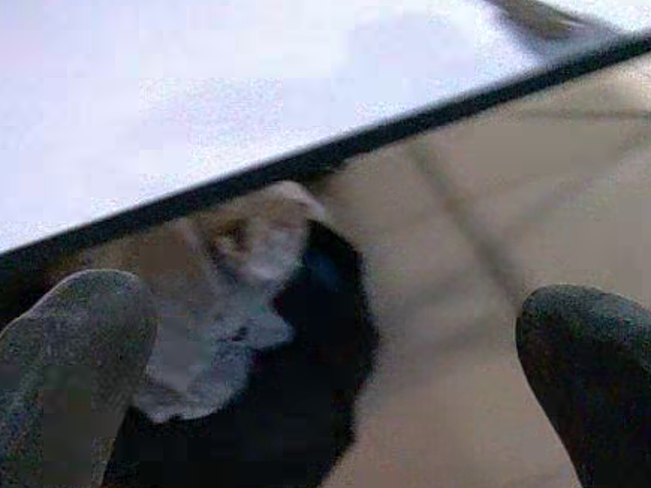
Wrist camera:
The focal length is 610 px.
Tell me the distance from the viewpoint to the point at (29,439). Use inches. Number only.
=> 2.4
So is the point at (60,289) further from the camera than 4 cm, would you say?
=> Yes
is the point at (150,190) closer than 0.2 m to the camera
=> No
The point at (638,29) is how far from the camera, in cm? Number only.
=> 28.2
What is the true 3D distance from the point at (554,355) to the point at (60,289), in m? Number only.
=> 0.073
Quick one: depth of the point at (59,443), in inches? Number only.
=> 2.7
